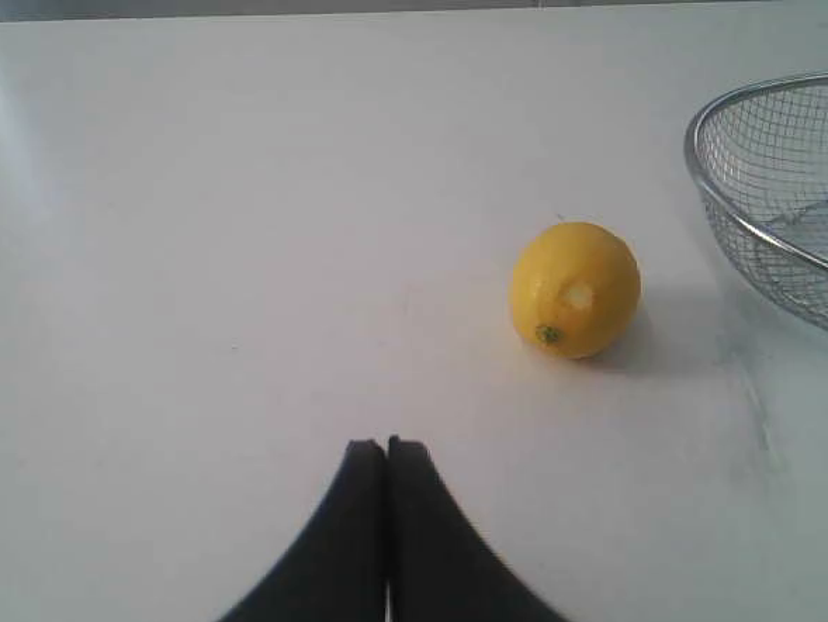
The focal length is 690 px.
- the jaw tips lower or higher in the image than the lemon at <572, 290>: lower
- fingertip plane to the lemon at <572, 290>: 16.9 centimetres
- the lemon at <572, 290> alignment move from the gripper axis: 7.9 centimetres right, 2.2 centimetres down
